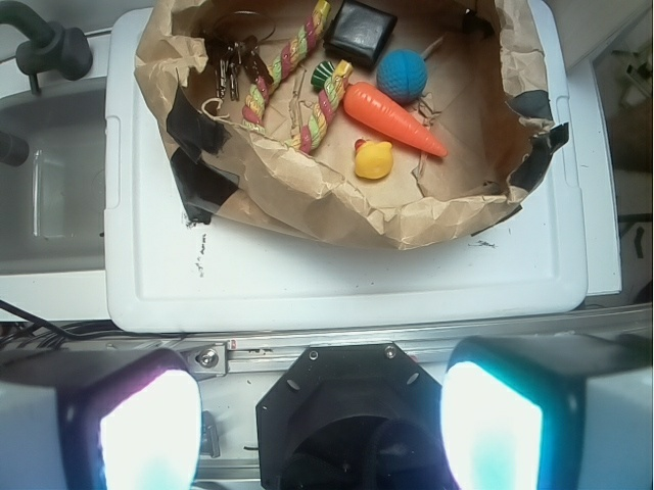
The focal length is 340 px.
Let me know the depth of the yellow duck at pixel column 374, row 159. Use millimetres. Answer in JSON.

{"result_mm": 271}

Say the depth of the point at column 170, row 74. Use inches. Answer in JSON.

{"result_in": 7.3}

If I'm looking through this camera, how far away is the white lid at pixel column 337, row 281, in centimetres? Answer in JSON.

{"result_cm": 28.1}

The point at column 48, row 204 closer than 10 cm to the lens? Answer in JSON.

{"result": false}

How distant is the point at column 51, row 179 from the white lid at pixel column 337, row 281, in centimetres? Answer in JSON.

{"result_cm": 28.3}

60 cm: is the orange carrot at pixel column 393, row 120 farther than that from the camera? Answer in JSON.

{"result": false}

